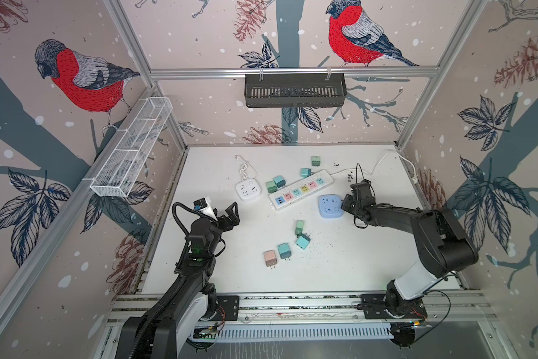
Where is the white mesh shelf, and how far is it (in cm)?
(110, 181), 70.1 cm
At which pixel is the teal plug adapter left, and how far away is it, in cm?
(280, 182), 105.1 cm
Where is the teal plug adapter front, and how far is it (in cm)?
(285, 252), 84.6 cm
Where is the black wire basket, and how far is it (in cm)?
(269, 91), 107.9 cm
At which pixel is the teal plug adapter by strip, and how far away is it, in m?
(304, 172), 1.090 m
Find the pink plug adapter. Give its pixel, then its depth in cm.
(270, 259), 83.3 cm
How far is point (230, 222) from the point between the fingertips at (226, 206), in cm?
9.8
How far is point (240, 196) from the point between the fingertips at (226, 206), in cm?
14.8
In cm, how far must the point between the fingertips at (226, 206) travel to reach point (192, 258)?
23.6
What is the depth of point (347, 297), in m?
0.780
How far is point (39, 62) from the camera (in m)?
0.546
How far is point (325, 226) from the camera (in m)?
0.938
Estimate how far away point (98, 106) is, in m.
0.722
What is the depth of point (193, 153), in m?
1.217
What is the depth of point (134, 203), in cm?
88.2
